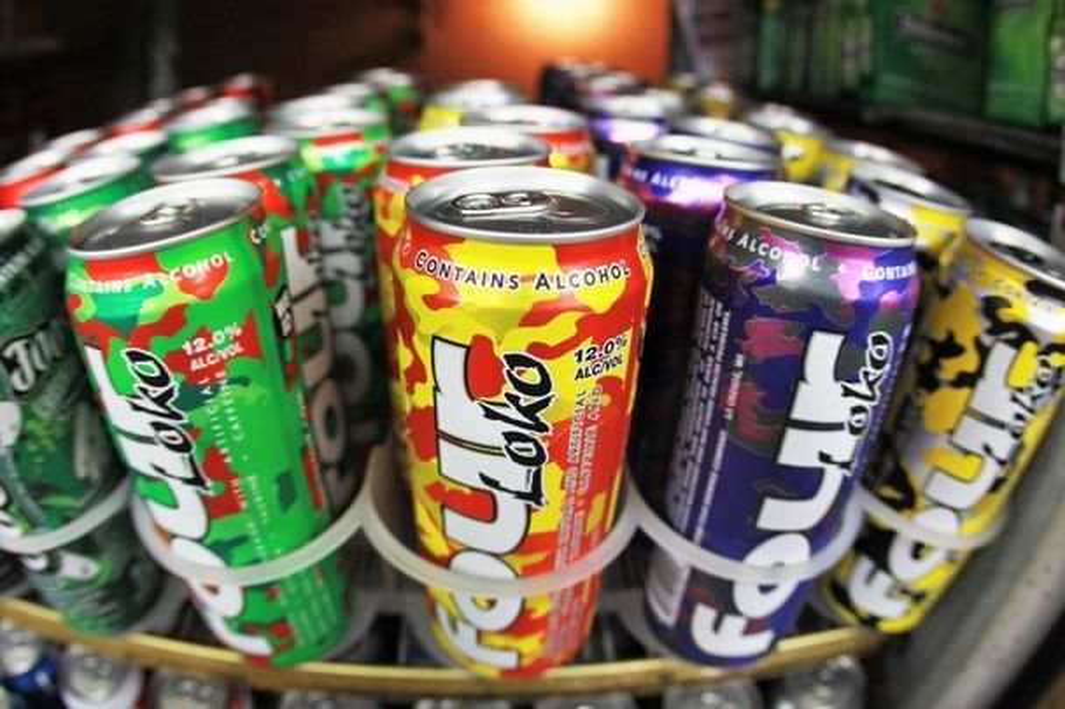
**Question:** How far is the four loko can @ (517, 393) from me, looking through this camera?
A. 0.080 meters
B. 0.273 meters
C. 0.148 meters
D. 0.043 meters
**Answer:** B. 0.273 meters

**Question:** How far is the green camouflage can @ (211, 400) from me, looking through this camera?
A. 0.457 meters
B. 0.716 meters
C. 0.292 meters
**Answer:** C. 0.292 meters

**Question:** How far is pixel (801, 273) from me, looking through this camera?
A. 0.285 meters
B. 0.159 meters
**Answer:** A. 0.285 meters

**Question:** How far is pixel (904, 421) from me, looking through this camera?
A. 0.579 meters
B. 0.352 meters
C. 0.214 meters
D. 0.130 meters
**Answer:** B. 0.352 meters

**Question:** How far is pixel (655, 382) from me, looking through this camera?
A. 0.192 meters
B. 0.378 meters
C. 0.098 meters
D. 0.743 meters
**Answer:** B. 0.378 meters

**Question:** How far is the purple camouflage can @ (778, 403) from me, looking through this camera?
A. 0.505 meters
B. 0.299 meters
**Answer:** B. 0.299 meters

